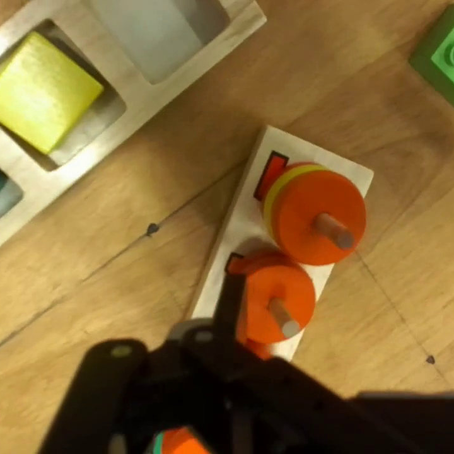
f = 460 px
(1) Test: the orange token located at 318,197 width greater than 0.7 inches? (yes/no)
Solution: Yes.
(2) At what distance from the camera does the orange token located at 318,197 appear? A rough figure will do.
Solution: Around 7 inches.
